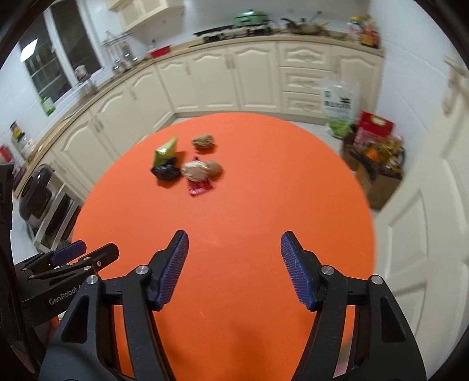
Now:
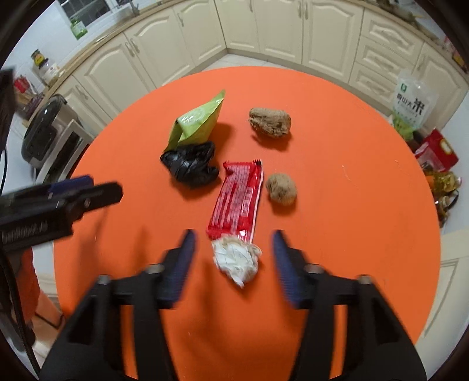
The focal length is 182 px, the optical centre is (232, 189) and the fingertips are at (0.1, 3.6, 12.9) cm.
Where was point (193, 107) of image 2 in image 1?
[161, 145]
